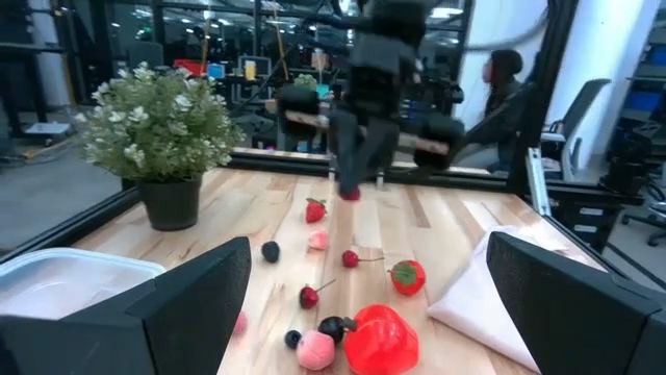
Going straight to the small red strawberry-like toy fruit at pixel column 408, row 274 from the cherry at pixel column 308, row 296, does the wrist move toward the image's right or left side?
Right

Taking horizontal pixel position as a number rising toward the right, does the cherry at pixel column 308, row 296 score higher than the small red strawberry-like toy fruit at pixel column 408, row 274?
No

